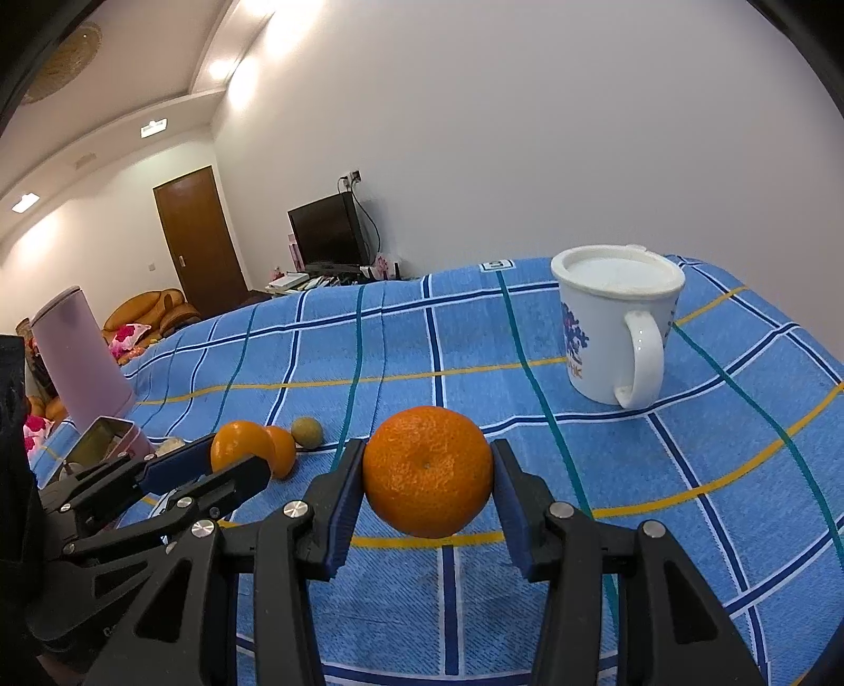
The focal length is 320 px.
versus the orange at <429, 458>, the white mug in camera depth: farther
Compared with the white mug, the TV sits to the left in the photo.
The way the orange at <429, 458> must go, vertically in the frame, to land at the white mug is up.
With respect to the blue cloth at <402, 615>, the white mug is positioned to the right in the frame.
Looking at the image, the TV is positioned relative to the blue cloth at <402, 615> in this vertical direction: up.
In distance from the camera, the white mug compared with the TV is closer.
